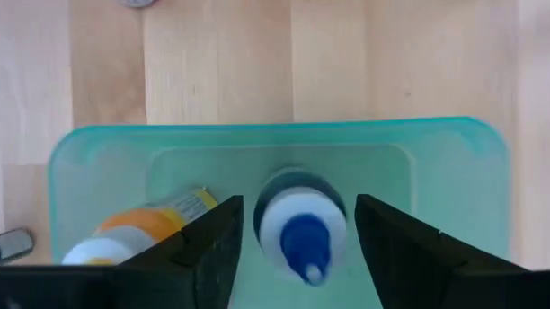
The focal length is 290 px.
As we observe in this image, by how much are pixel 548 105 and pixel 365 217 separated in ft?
0.567

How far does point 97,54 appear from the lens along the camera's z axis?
186mm

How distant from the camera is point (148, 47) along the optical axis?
0.185 metres

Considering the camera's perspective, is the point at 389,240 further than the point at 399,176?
No

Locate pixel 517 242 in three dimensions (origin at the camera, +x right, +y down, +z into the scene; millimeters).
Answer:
(153, 56, 180)

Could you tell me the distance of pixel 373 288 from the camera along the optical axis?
0.181m

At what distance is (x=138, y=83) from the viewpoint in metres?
0.185

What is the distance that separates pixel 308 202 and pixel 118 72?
0.535ft

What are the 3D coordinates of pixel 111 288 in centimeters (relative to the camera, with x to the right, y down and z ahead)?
(-1.9, 1.6, 3.4)

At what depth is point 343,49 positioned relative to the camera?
7.18 inches

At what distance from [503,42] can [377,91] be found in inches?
3.34

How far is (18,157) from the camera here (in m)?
0.186

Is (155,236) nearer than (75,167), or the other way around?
(155,236)

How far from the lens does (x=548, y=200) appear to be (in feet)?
0.589

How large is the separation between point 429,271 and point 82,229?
0.658ft

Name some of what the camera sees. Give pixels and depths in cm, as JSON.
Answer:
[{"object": "orange bottle", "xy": [134, 231], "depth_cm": 9.5}, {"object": "blue-capped bottle", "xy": [300, 234], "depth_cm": 7.8}]

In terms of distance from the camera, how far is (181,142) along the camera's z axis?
0.604 ft
